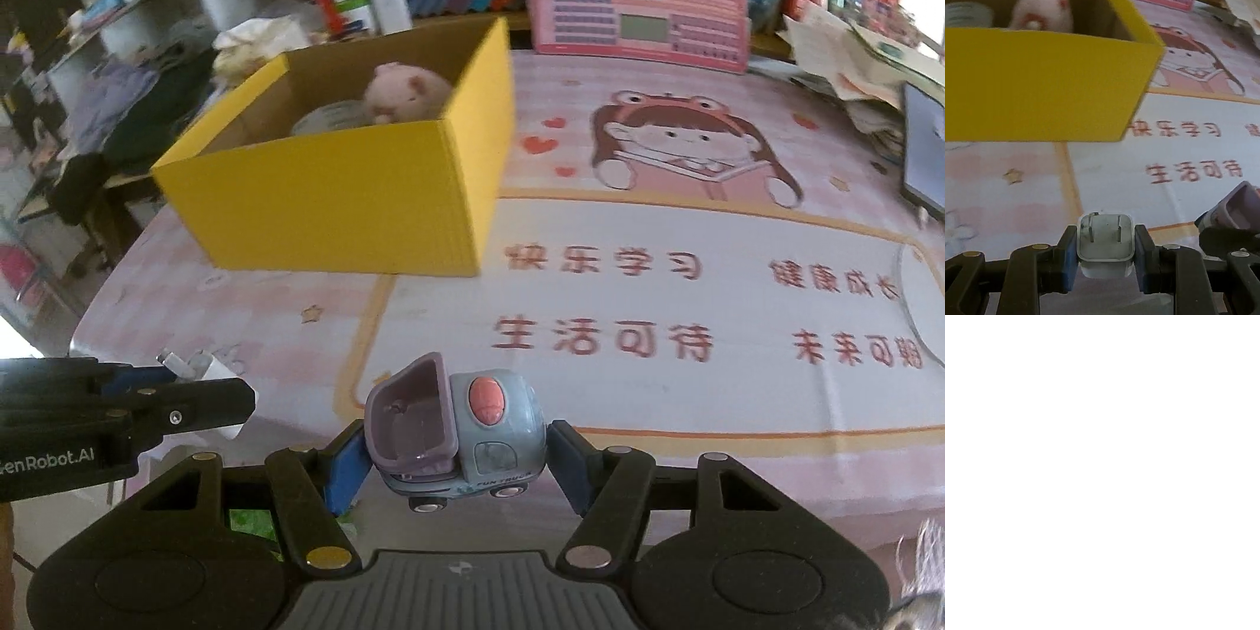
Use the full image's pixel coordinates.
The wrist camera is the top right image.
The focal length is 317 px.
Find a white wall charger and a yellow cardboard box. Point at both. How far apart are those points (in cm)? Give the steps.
White wall charger: at (1106, 243), depth: about 13.0 cm
Yellow cardboard box: at (1007, 85), depth: about 23.3 cm
Difference in the image plane: about 12.1 cm
Depth difference = 23.3 - 13.0 = 10.3 cm
Straight-line distance = sqrt(difference in the image plane^2 + depth difference^2) = sqrt(12.1^2 + 10.3^2) = 15.9 cm
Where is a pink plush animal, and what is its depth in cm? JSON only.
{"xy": [1045, 9], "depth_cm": 30.5}
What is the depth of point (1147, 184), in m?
0.303
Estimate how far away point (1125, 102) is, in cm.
28.3
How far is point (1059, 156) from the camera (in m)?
0.292
